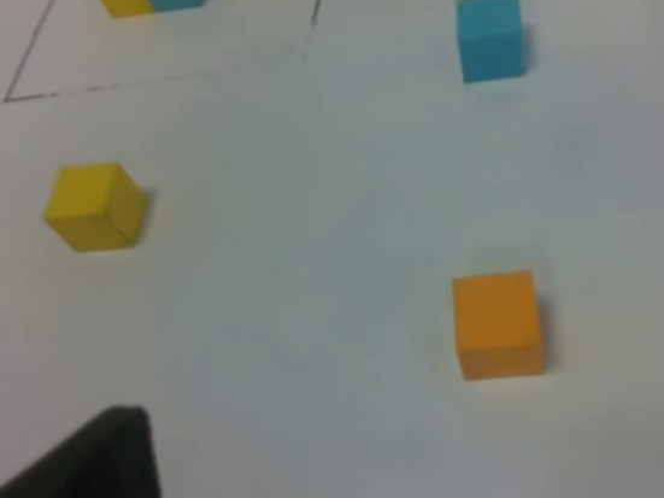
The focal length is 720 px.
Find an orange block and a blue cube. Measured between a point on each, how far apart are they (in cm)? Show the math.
Orange block: pixel (499, 343), depth ≈ 34.2 cm
Blue cube: pixel (491, 36), depth ≈ 45.3 cm
Difference across the image ≈ 17.7 cm
Depth difference = 45.3 - 34.2 = 11.1 cm
Straight-line distance = sqrt(difference across the image^2 + depth difference^2) = sqrt(17.7^2 + 11.1^2) = 20.9 cm
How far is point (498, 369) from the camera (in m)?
0.358
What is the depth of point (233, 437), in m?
0.381
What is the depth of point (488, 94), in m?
0.478
